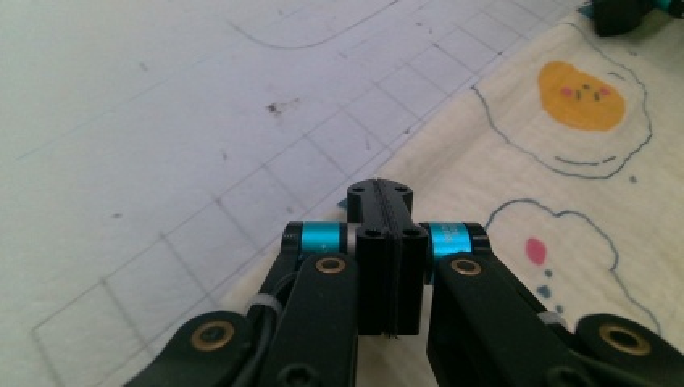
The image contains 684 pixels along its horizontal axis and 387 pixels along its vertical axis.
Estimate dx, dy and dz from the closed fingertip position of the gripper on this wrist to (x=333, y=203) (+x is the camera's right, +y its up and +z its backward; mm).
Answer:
(-13, 4, -8)

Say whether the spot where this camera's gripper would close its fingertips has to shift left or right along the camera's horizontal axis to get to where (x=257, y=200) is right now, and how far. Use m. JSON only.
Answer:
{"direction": "left", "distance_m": 0.039}

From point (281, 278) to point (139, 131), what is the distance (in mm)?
93

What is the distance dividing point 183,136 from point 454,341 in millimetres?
114

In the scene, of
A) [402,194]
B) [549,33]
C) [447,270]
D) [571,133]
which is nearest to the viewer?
[447,270]

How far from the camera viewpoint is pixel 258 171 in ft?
0.411

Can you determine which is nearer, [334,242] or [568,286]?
[334,242]

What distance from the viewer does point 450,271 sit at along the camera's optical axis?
0.226 ft

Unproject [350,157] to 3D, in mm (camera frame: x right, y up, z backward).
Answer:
(3, 14, -131)

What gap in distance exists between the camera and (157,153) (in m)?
0.125

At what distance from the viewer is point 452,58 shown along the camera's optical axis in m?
0.160

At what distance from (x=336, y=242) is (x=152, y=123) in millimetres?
95

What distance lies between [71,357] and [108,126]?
0.258 feet

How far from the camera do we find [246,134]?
0.434ft

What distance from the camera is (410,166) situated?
0.120 m

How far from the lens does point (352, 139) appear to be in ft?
0.443

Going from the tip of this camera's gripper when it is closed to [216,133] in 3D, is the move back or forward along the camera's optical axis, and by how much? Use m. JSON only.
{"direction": "forward", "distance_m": 0.018}

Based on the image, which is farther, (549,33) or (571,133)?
(549,33)

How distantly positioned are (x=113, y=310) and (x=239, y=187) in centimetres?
5.2

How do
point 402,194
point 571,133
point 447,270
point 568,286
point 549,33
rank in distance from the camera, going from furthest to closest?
1. point 549,33
2. point 571,133
3. point 568,286
4. point 402,194
5. point 447,270

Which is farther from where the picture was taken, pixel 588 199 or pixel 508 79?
pixel 508 79

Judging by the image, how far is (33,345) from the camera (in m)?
0.095

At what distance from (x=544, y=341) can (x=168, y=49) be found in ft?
0.544

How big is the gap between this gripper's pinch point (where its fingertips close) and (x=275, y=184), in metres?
0.036

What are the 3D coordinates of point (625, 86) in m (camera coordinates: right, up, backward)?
(0.131, 0.050, -0.161)

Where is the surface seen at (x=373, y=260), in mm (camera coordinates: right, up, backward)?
(7, -14, -75)

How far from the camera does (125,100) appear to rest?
0.135m
